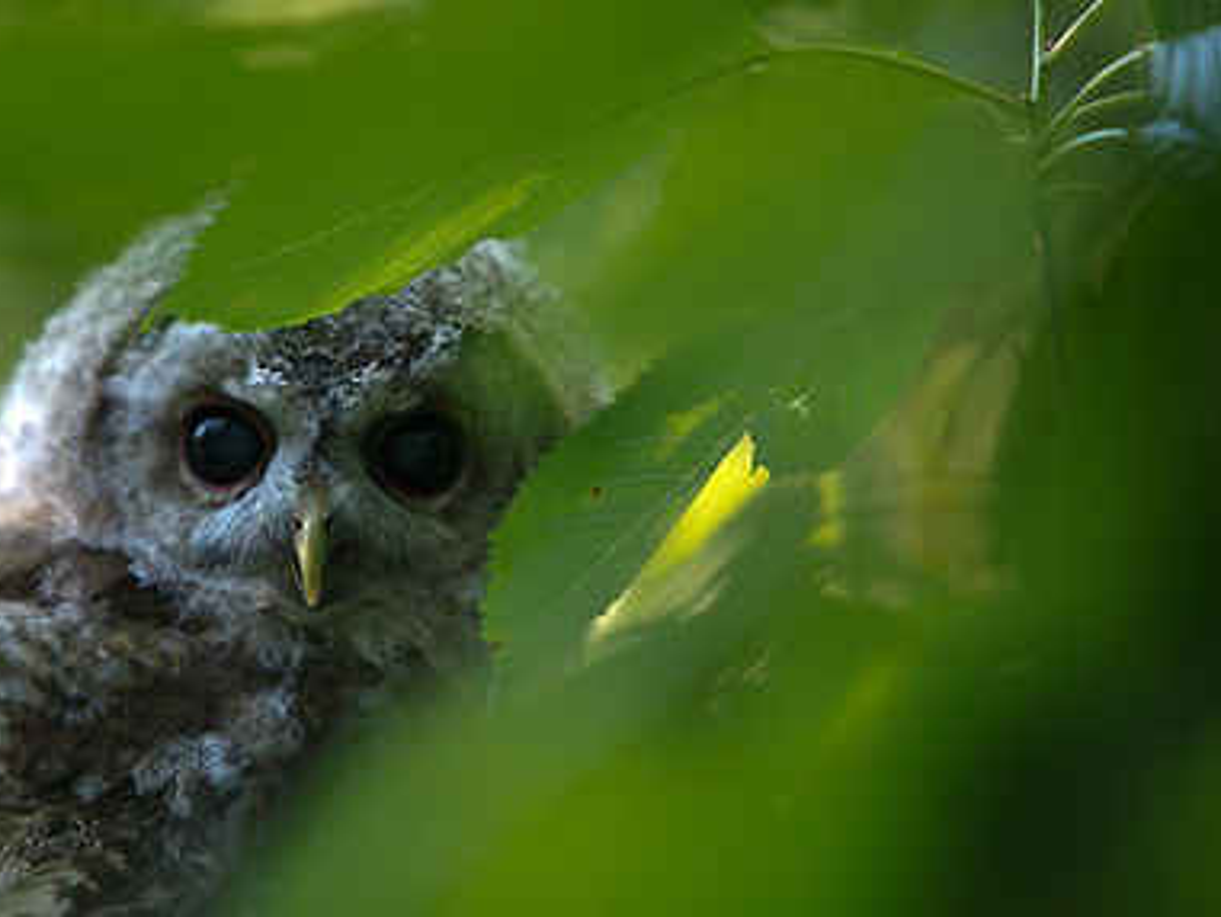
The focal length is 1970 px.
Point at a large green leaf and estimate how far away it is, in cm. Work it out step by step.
Pixel: (761, 315)
Opposite edges: (498, 636), (946, 84)
Size in the image = √((946 − 498)² + (636 − 84)²) = 711 px
Actual size ≈ 9.0 cm
Distance = focal length × actual size ÷ size in the image = 1970 × 9.0 ÷ 711 = 24.9 cm
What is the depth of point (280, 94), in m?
0.24
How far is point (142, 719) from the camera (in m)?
0.33
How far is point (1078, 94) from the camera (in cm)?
24.8
